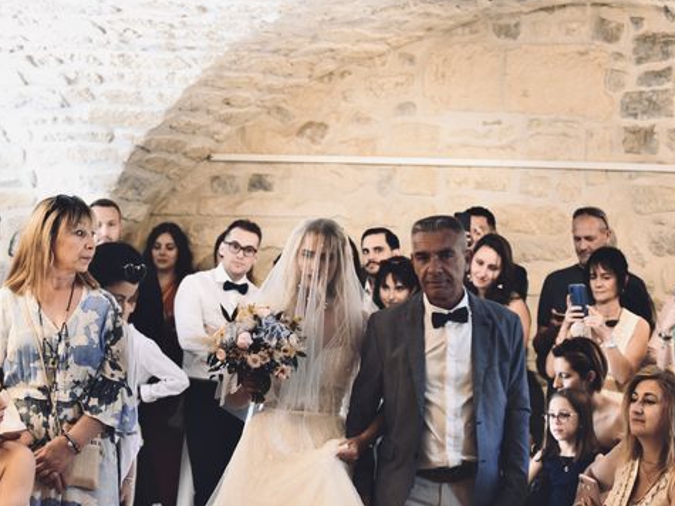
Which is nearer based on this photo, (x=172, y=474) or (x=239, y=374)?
(x=239, y=374)

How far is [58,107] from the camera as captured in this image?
7665 mm

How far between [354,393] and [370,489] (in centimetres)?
40

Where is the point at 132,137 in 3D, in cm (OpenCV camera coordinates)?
(-115, -65, 766)

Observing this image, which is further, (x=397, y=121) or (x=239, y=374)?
(x=397, y=121)

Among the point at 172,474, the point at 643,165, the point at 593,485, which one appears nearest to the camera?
the point at 593,485

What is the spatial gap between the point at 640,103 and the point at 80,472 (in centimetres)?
480

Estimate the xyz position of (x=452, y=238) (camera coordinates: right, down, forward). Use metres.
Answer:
(0.38, -0.05, 4.45)

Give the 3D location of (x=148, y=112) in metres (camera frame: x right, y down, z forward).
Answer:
(-1.05, -0.78, 7.59)

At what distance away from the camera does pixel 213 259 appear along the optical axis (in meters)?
8.41

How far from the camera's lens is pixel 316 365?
4.93 meters

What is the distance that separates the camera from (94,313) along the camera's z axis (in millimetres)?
4434

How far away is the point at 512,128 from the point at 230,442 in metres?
2.85

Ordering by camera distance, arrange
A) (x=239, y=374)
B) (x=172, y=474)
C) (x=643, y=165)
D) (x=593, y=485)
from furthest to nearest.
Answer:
(x=643, y=165) > (x=172, y=474) > (x=239, y=374) > (x=593, y=485)

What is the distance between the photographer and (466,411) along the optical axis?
4.50m

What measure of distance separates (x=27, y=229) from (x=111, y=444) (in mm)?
755

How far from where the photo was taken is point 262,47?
24.7ft

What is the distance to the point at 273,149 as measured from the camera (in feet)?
27.7

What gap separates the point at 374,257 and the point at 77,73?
6.38ft

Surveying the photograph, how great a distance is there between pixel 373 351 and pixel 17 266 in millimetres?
1214

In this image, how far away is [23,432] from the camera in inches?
168

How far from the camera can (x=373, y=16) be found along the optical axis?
7.60 m

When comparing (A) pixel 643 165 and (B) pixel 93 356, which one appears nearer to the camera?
(B) pixel 93 356
